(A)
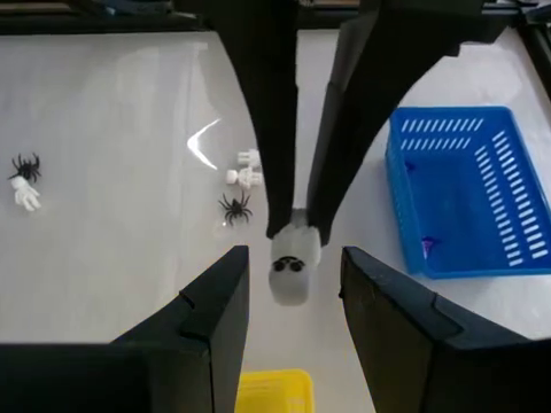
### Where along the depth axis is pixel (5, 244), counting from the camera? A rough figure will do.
roughly 13 in

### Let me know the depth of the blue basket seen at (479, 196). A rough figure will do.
roughly 14 in

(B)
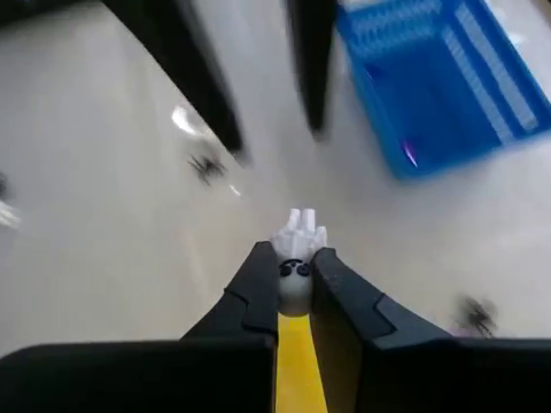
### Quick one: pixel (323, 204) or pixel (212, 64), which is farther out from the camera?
pixel (323, 204)

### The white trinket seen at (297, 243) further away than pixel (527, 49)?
nope

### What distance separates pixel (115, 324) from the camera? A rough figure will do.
roughly 12 in

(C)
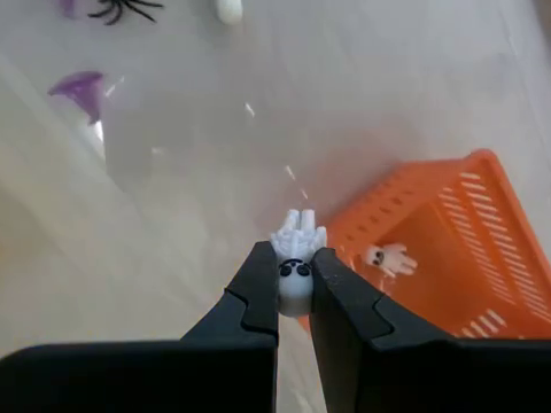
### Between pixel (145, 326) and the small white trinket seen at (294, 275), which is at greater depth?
pixel (145, 326)

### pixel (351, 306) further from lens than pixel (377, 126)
nope

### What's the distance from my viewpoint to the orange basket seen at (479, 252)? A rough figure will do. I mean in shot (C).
roughly 9 in

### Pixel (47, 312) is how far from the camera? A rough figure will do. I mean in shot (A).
roughly 12 in

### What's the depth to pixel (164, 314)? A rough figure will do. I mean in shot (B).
roughly 12 in

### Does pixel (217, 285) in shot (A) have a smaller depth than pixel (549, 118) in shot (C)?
yep

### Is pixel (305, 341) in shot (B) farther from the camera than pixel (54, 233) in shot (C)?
yep

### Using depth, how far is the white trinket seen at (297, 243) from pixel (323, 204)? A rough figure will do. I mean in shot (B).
roughly 8 in

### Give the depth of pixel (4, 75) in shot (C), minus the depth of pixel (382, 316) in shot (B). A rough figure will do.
4 in

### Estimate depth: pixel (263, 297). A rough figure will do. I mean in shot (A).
roughly 12 in

